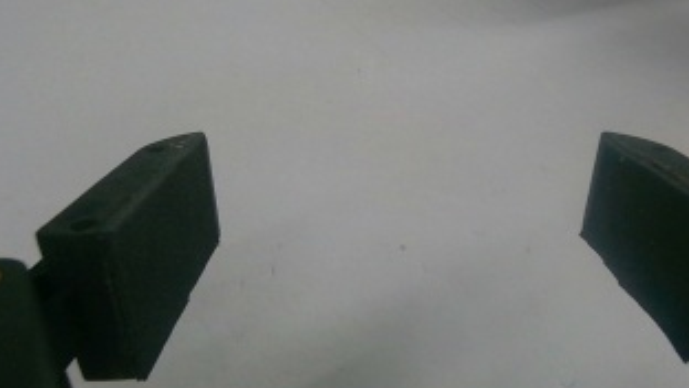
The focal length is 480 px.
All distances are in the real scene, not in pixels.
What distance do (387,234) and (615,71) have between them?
17.1 centimetres

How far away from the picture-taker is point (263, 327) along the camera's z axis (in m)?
0.136

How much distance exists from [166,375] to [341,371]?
1.75 inches

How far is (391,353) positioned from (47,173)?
0.431ft

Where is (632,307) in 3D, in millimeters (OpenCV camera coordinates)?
(91, 36, 145)

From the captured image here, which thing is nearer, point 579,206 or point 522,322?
point 522,322

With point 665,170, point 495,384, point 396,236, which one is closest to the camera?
point 665,170

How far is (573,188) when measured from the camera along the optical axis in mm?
180

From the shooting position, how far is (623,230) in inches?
3.45

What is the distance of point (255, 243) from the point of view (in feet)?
0.511

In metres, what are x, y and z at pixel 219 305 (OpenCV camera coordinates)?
(-0.035, 0.032, 0.140)

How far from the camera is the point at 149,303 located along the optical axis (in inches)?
3.13

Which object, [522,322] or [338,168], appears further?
[338,168]

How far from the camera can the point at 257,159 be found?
0.182 metres

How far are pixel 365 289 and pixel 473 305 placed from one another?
0.033m

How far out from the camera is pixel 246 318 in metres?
0.138

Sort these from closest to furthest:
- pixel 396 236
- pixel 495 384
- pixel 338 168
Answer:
pixel 495 384 < pixel 396 236 < pixel 338 168

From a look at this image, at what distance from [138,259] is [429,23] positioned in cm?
22.9

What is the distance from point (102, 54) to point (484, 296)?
0.640ft

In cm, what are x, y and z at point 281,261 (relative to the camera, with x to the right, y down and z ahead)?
(-1.9, 2.1, 15.1)

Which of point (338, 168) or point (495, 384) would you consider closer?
point (495, 384)

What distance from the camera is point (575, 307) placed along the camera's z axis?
0.474 feet

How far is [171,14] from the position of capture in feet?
0.822
